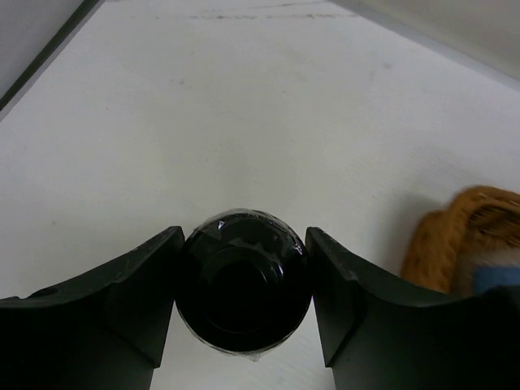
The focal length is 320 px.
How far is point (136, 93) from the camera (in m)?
0.31
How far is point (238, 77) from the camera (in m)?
0.32
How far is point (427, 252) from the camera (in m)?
0.24
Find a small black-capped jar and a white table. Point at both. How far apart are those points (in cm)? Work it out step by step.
Small black-capped jar: pixel (243, 292), depth ≈ 10.9 cm
White table: pixel (243, 123), depth ≈ 31.1 cm
Difference in the image plane ≈ 10.7 cm
Depth difference = 31.1 - 10.9 = 20.2 cm
Straight-line distance = sqrt(difference in the image plane^2 + depth difference^2) = sqrt(10.7^2 + 20.2^2) = 22.9 cm
